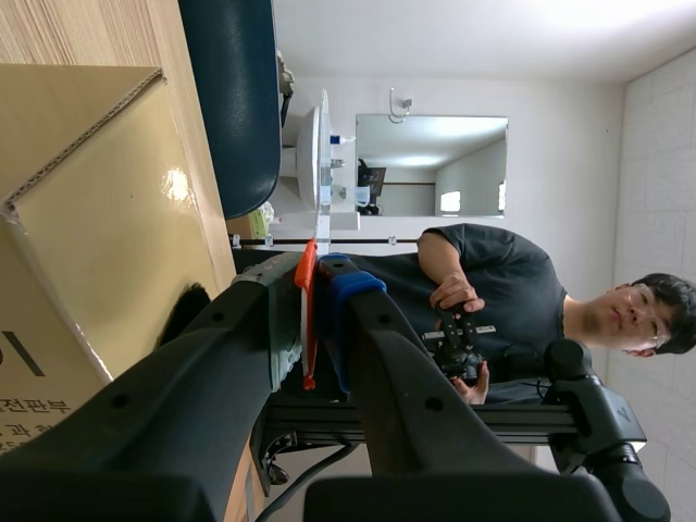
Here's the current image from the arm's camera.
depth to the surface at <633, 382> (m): 2.49
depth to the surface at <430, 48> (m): 2.20
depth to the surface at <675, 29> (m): 1.92
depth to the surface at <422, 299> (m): 0.99
